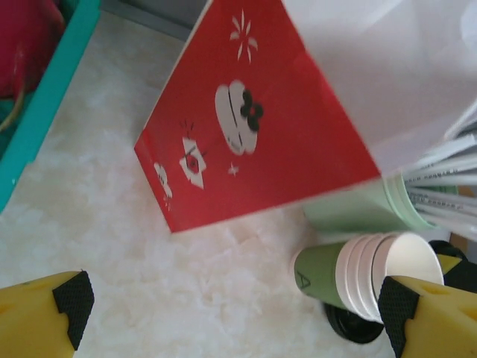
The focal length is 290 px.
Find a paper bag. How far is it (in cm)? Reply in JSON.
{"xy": [292, 101], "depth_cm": 11.9}
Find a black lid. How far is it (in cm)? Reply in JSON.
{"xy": [353, 328], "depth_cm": 39.5}
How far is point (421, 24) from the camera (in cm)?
23.7
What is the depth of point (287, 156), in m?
0.135
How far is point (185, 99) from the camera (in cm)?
19.4
